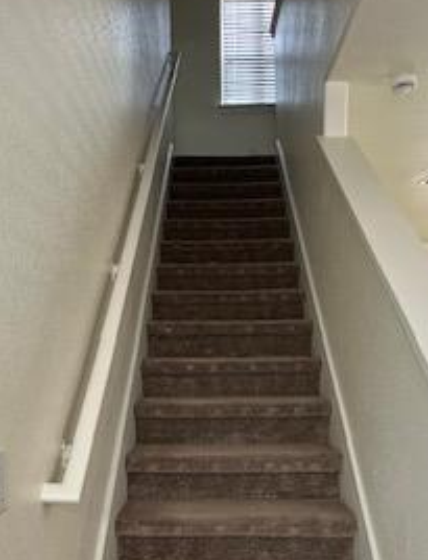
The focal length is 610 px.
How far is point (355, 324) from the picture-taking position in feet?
7.47

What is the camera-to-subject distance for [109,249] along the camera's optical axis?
2.20m

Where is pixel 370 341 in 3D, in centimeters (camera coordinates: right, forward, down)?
(52, 206, 22)

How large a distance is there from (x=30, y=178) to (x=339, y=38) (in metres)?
1.80

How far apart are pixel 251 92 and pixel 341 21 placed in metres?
3.83

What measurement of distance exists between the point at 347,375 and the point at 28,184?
1.51 meters

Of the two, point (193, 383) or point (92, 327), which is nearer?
point (92, 327)

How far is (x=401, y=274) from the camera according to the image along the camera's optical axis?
6.03 feet

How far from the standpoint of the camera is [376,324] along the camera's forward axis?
198cm

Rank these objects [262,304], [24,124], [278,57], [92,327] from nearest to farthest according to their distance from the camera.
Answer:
[24,124]
[92,327]
[262,304]
[278,57]

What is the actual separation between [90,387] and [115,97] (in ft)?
4.36

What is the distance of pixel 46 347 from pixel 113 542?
3.14ft

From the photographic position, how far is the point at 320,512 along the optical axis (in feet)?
6.97

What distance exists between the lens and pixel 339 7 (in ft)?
8.86

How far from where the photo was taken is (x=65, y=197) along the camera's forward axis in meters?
1.63

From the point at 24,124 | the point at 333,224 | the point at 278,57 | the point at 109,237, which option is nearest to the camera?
the point at 24,124

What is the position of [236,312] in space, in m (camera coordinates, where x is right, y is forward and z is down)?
(0.13, 3.41, 0.20)

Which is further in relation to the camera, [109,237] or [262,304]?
[262,304]

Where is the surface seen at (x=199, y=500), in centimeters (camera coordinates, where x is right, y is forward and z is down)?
(-6, 230, 88)

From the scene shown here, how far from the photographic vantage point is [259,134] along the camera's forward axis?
6.40 m

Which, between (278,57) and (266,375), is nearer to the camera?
(266,375)

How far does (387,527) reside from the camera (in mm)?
1741

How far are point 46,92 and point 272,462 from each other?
1523 mm
